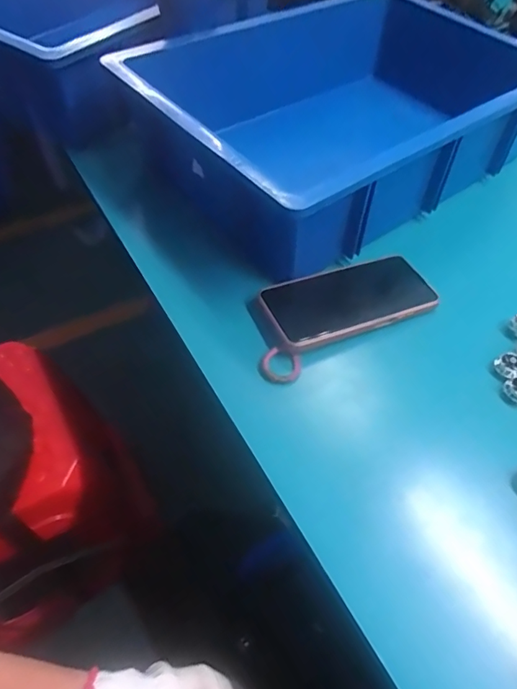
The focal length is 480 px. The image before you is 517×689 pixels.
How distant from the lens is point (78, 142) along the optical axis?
709 millimetres

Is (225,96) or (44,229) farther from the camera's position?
(44,229)

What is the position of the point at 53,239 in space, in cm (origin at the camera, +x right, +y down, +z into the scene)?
(-72.6, -36.5, 181.5)

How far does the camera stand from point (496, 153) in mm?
612

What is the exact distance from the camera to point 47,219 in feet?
5.938

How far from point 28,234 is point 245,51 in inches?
53.75

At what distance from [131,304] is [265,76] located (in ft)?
2.714

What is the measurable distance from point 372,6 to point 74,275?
1.501 meters

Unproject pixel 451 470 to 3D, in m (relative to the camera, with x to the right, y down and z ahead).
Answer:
(0.324, 0.212, 0.767)

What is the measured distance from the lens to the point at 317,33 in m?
0.714

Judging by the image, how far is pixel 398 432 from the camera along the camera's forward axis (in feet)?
2.656

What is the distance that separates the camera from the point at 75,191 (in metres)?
1.824

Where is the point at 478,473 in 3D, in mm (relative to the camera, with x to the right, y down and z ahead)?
(359, 212, 743)

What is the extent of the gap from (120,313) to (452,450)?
3.279ft

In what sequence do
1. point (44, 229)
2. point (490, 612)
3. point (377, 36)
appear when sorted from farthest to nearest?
point (44, 229), point (377, 36), point (490, 612)

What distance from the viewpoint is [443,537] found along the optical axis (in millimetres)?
752

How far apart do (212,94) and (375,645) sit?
35.03 inches

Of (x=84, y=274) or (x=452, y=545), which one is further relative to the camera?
(x=84, y=274)

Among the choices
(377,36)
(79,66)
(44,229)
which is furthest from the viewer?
(44,229)

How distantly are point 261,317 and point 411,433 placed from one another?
441 mm

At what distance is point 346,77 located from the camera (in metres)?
0.805

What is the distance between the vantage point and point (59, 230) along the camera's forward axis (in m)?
1.807
